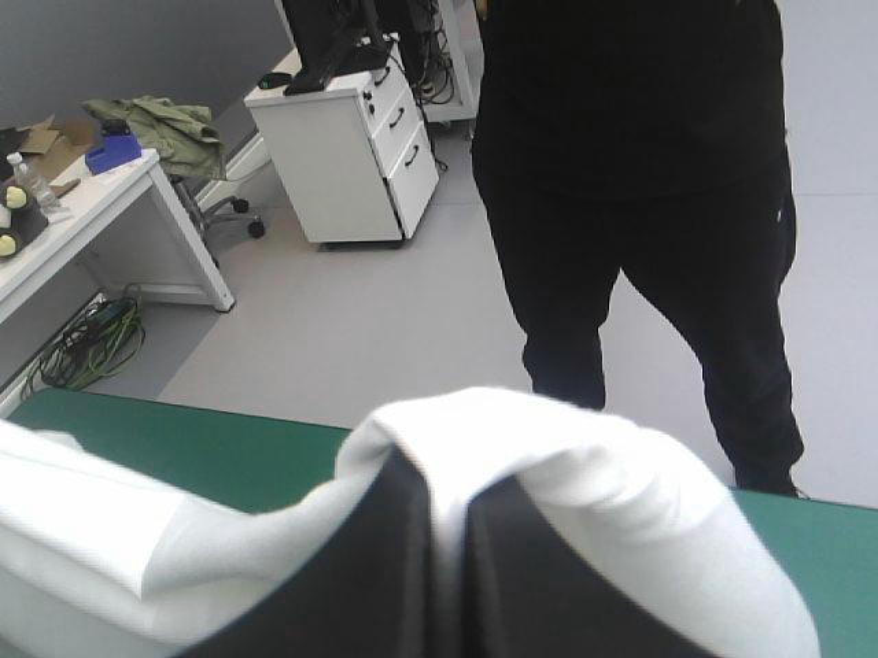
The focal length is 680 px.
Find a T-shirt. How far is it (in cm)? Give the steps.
Location: (618, 99)
Opposite edges: (482, 99), (782, 99)
Apparent size = 782 - 482 = 300 px
Real size ≈ 30.2 cm
Depth = focal length * real size / apparent size = 680 * 30.2 / 300 = 68.5 cm
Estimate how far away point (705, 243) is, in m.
0.755
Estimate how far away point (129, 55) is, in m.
2.357
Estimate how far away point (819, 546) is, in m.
0.513
